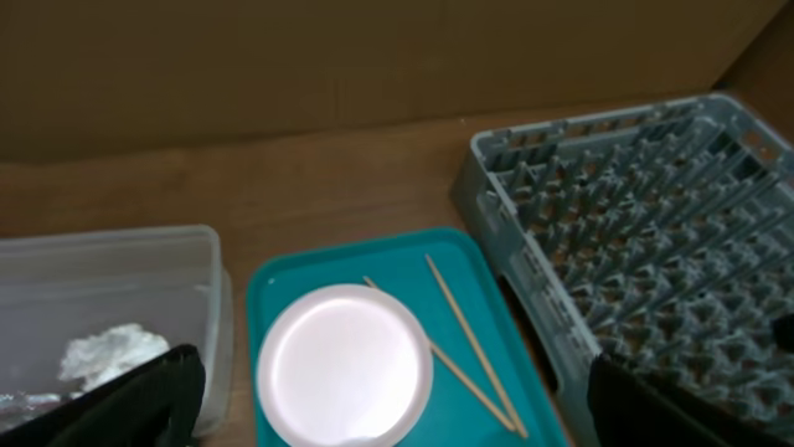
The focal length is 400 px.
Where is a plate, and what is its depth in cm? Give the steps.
Location: (345, 358)
Edges: (257, 365), (432, 365)
Apparent size = 432 − 257 = 175 px
Real size ≈ 18.8 cm
Distance = focal length × real size / apparent size = 400 × 18.8 / 175 = 43.0 cm
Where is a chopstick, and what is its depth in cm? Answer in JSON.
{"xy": [437, 273], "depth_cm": 53.3}
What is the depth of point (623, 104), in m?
0.79
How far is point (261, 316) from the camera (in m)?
0.48
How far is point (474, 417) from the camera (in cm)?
43.8
